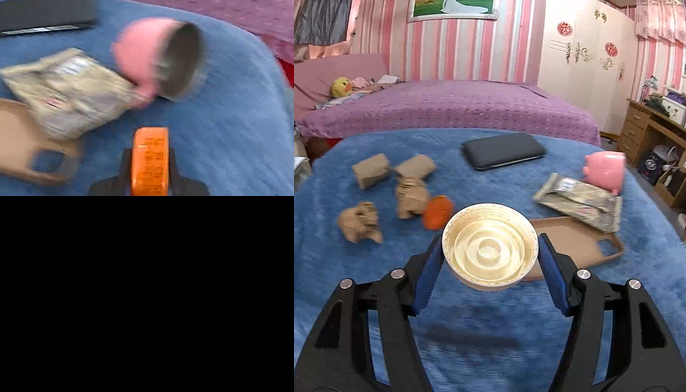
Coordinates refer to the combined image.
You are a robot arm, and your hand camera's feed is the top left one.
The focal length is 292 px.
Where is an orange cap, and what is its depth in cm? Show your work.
Position in the image: (150, 177)
Edges: (130, 176), (169, 177)
Size in the image = √((169 − 130)² + (177 − 176)²) = 39 px
Real size ≈ 1.3 cm
Distance from the camera = focal length × real size / size in the image = 292 × 1.3 / 39 = 9.7 cm
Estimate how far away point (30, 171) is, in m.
0.19
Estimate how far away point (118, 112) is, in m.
0.24
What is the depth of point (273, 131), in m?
0.27
